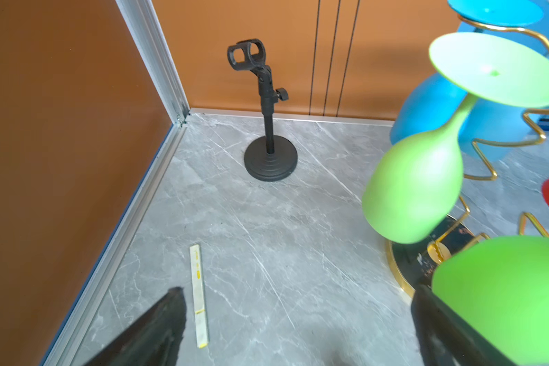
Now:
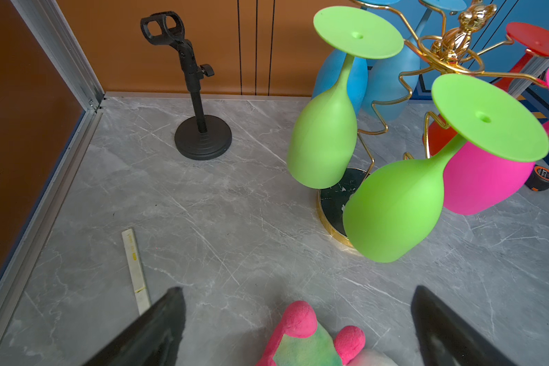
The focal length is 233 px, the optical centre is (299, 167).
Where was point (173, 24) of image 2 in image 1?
[256, 51]
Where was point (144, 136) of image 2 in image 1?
[218, 152]
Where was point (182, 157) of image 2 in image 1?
[249, 177]
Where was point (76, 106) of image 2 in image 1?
[167, 120]
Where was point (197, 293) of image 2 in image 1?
[252, 327]
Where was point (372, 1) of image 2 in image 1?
[497, 22]
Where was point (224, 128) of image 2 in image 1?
[291, 150]
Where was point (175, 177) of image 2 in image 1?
[241, 196]
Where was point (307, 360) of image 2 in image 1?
out of view
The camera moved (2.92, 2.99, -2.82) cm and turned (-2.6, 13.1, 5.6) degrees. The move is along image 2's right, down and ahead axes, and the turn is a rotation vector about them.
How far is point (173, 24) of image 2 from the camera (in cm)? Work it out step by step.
Match in image 1: (256, 51)
Lens distortion: small, but non-square pixels can throw off triangulation
Depth ≈ 48.2 cm
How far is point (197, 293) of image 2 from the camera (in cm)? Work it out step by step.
Match in image 1: (252, 327)
Lens distortion: small, but non-square pixels can throw off triangulation
Depth ≈ 33.4 cm
